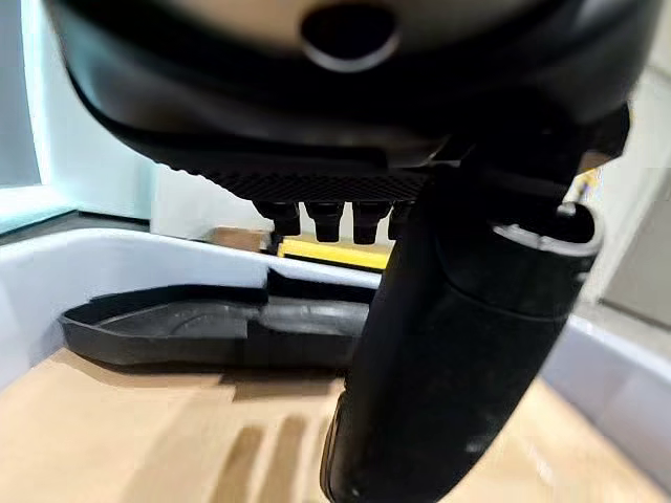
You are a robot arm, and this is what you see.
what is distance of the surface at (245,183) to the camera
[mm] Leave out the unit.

84

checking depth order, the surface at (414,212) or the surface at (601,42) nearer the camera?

surface at (601,42)

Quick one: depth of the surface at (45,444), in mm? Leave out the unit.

187

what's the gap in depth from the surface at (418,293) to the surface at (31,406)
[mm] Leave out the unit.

149

